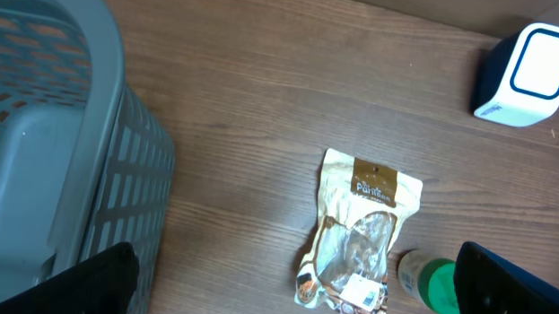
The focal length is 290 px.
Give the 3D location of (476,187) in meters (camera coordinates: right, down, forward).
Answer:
(0.305, 0.048, 0.443)

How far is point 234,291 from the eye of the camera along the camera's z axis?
414mm

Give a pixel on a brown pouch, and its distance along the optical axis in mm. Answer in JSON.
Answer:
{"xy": [361, 230], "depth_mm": 410}

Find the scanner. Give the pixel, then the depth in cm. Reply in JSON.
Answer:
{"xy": [528, 74], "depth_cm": 39.2}

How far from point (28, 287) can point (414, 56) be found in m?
0.65

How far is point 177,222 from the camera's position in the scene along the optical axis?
0.42 meters

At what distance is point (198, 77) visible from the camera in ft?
1.48

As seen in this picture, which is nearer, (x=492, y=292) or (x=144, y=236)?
(x=492, y=292)

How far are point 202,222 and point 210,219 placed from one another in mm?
13

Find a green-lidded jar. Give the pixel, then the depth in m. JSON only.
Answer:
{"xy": [434, 283], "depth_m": 0.340}

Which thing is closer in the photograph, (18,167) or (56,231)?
(56,231)

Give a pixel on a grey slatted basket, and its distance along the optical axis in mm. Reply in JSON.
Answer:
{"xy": [55, 147], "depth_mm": 410}

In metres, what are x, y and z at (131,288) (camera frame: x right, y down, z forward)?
(-0.046, 0.041, 0.089)

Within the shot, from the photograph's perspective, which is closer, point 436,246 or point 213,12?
point 436,246

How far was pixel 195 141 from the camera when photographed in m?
0.44

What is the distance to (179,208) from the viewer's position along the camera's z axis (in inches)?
16.76

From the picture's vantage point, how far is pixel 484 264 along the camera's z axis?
7.6 centimetres

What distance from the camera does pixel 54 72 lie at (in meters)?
0.30

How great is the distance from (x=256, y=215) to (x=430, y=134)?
297 millimetres

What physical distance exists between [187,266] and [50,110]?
0.954 feet

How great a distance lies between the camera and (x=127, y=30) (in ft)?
1.51
